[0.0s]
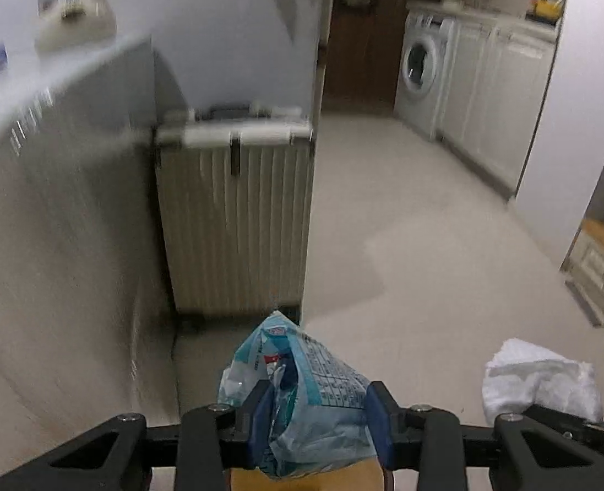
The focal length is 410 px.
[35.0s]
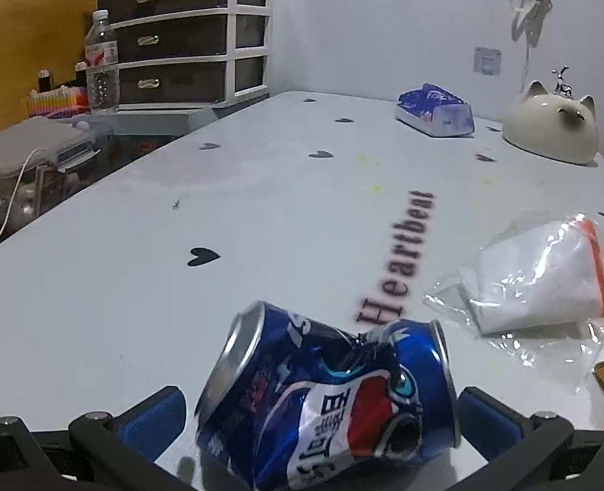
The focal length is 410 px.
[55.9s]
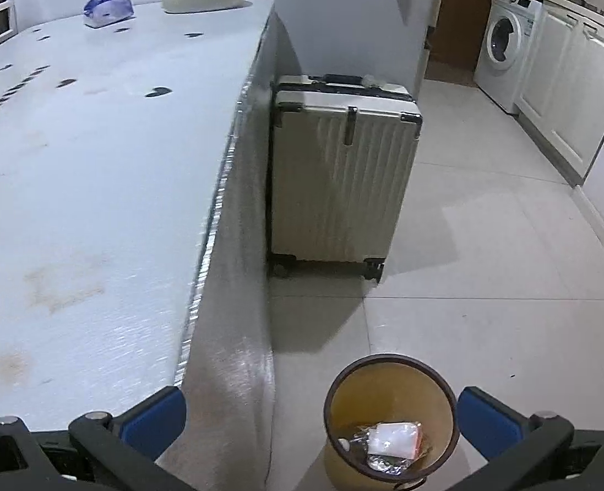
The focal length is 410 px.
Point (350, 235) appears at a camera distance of 1126 mm.
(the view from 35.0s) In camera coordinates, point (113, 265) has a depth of 289 mm.
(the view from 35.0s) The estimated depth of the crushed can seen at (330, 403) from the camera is 129 mm.
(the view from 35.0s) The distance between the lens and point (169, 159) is 494 mm.
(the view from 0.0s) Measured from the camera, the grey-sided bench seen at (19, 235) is 253 mm away.
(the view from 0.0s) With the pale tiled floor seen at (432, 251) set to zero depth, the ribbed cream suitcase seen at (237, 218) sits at -567 mm.
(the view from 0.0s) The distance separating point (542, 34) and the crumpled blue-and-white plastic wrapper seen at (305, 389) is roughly 1926 mm.
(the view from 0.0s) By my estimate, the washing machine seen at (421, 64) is 2498 mm from the camera.
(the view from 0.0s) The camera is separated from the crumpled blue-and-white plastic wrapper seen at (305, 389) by 131 mm.
